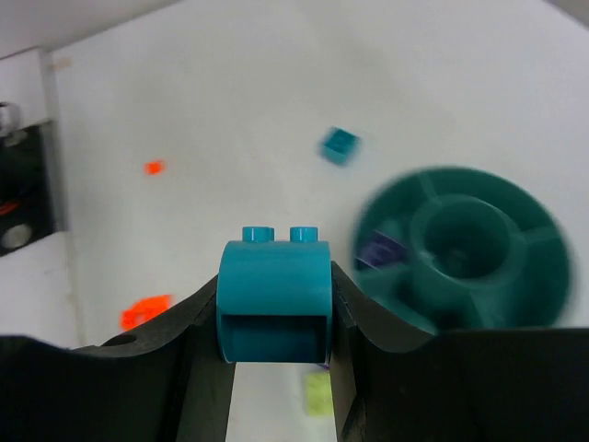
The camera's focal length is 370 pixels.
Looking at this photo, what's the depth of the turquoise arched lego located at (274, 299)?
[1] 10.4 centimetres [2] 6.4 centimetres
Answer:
[1]
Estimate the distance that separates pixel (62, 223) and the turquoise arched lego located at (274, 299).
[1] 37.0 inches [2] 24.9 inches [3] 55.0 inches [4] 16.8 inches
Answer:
[4]
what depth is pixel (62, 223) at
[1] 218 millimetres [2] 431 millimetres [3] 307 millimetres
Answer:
[2]
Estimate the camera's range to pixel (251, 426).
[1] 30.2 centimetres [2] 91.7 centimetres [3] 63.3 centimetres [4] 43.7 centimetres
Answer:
[1]
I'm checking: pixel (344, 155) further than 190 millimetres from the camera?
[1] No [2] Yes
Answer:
[2]
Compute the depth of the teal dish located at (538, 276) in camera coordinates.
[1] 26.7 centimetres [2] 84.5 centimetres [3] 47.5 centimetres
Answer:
[1]
